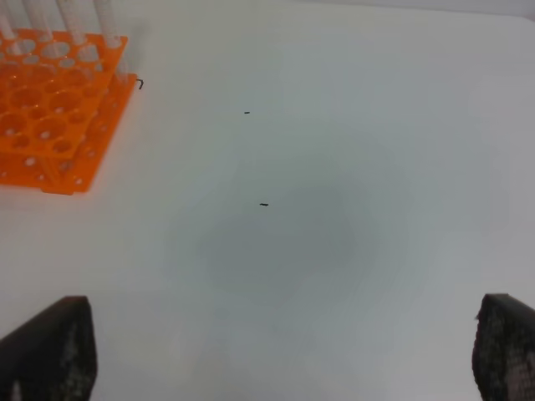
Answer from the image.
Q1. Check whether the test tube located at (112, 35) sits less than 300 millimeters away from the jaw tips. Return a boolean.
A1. False

